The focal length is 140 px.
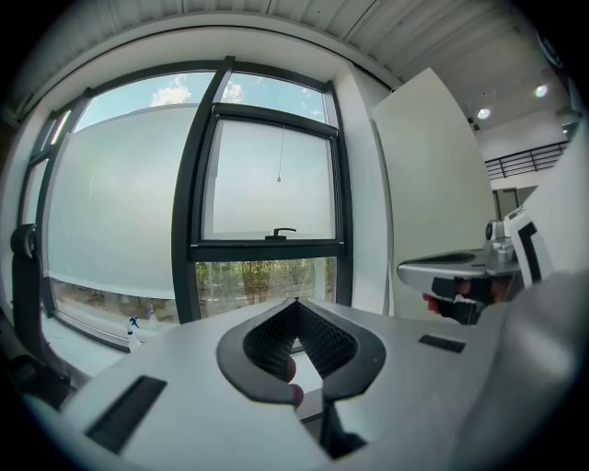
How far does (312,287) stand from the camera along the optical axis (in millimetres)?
891

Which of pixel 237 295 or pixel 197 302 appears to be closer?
pixel 197 302

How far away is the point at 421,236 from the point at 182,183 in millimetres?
1039

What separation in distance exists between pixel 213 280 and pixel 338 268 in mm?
772

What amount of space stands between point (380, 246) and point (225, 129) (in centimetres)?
112.7

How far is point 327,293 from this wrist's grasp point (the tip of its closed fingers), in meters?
0.927

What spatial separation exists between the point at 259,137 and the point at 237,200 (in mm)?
443

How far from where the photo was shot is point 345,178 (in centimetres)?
84.6

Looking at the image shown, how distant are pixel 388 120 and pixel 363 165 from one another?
290 millimetres

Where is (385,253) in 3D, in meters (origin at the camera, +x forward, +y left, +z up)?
(0.608, -0.439, -0.098)

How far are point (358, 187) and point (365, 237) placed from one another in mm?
313

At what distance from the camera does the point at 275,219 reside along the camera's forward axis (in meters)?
0.785

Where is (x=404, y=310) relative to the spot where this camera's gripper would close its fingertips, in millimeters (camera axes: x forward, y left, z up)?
(354, -464, -281)

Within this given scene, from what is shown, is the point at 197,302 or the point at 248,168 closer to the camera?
the point at 197,302

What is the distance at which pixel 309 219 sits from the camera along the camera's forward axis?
2.828ft

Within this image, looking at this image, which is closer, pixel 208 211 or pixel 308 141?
pixel 208 211

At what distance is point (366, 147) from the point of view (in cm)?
68.9

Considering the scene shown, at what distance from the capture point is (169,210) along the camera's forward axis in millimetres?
557

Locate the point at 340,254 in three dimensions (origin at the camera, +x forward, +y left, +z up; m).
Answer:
(0.860, -0.292, -0.134)

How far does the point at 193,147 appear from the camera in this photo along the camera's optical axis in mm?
533

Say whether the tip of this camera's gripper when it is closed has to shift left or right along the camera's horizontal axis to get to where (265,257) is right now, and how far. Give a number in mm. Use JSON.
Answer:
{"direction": "left", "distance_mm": 160}

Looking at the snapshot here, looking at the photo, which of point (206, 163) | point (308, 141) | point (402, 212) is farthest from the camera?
point (308, 141)

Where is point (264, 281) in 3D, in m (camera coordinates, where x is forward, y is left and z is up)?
(0.777, 0.180, -0.278)

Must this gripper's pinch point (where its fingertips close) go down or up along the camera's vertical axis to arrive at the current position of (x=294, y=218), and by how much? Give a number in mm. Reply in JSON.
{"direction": "up", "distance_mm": 143}

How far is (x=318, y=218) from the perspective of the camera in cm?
88.6

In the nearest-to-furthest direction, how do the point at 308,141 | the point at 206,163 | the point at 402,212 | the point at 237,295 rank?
1. the point at 402,212
2. the point at 206,163
3. the point at 237,295
4. the point at 308,141

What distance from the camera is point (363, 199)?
75.3cm
